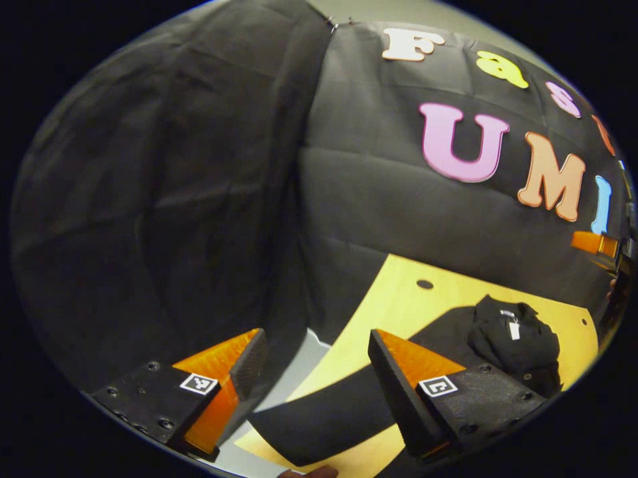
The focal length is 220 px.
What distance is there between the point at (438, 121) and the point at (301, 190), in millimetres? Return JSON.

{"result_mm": 601}

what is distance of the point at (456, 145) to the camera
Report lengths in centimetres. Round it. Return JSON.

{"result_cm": 52}

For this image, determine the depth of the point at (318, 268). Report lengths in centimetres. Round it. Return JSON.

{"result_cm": 89}

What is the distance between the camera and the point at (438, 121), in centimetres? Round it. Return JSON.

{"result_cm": 52}

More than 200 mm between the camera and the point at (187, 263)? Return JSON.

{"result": true}

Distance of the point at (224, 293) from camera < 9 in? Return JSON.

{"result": false}

